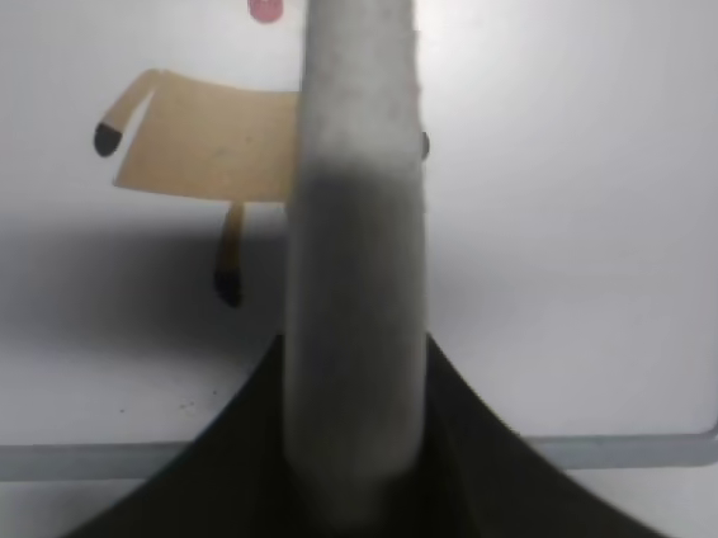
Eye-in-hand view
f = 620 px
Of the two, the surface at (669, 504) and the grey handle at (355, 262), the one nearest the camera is the grey handle at (355, 262).
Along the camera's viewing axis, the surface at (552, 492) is 6.9 centimeters out.
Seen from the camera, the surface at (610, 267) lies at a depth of 12.9 centimeters.
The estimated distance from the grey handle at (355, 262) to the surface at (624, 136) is 7.6 centimeters.
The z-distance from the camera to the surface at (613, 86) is 12.3 centimeters.
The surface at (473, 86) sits 12.2 centimeters from the camera.
